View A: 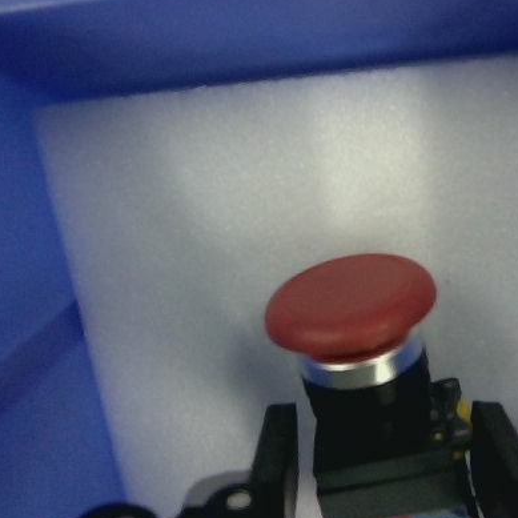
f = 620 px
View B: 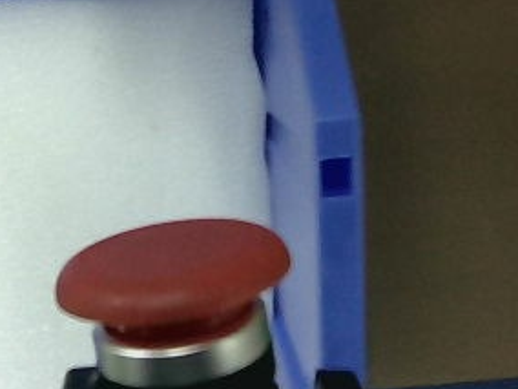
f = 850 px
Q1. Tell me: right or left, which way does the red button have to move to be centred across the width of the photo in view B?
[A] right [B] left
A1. [A]

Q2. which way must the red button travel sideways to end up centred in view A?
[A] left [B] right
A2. [A]

